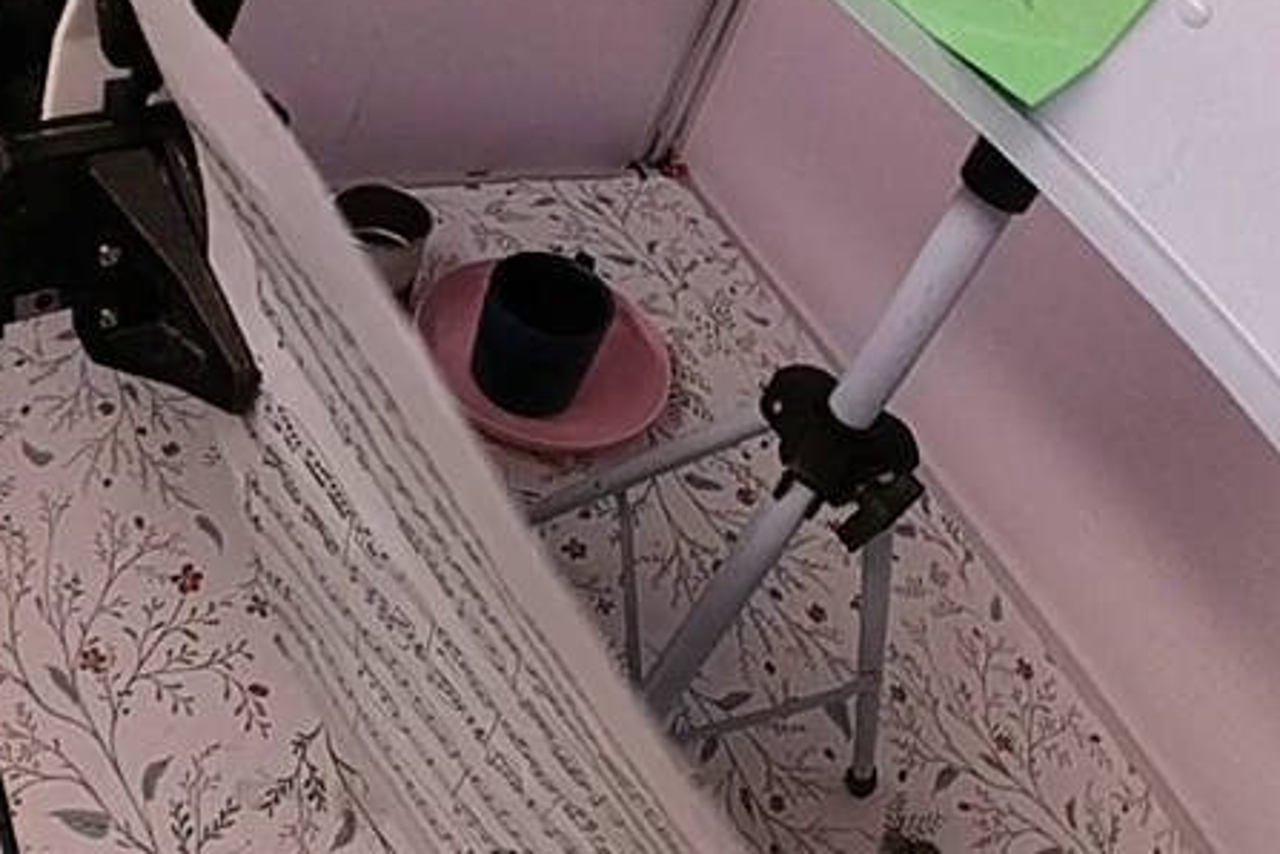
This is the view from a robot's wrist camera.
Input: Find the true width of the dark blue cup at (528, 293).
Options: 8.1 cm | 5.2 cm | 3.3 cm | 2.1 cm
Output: 8.1 cm
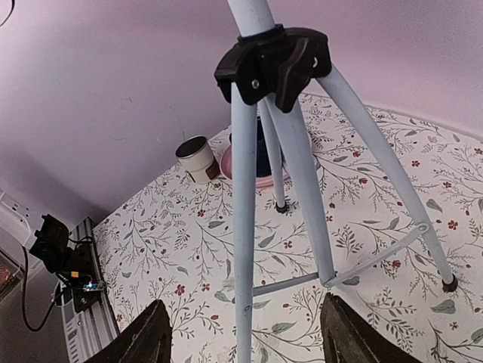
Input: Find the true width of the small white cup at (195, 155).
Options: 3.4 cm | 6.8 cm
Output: 6.8 cm
